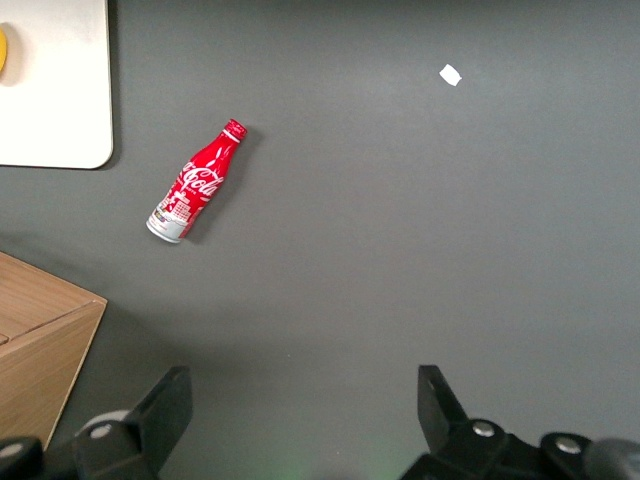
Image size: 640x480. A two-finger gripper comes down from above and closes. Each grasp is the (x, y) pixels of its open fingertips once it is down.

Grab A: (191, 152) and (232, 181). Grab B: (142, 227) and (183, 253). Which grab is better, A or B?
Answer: A

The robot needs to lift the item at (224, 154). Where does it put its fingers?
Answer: [[181, 165], [222, 196]]

